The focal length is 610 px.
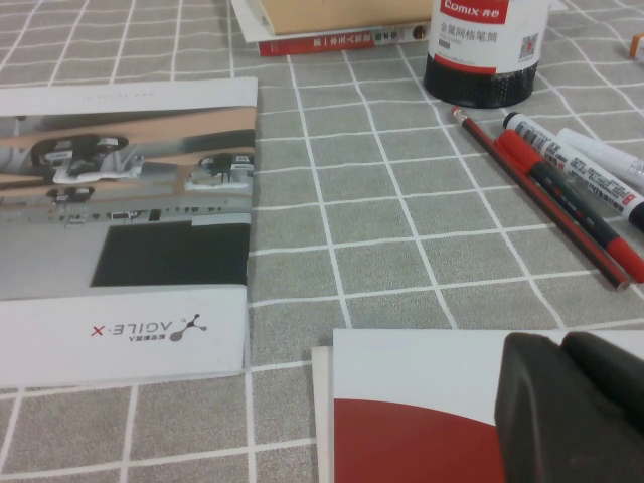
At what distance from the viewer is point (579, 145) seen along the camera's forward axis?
38.1cm

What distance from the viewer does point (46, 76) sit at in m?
0.50

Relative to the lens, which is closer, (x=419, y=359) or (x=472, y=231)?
(x=419, y=359)

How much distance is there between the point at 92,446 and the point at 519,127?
12.32 inches

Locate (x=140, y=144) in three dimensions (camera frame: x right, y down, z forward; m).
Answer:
(-0.117, -0.071, 0.411)

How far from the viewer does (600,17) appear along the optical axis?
0.56 meters

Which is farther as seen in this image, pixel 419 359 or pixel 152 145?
pixel 152 145

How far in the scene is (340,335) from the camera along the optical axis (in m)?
0.28

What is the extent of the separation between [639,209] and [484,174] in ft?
0.29

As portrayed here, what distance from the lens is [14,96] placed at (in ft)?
1.54

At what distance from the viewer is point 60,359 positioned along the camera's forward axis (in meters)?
0.28

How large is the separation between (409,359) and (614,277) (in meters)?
0.12

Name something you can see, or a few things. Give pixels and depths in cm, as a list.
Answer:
- booklet [403,423]: 24.4 cm

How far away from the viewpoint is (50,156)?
1.319 ft

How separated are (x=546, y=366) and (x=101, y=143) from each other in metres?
0.38

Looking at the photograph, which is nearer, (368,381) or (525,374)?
(525,374)

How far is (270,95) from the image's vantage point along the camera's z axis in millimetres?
467

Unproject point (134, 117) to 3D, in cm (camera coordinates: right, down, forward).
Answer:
(-13.0, -9.5, 43.9)
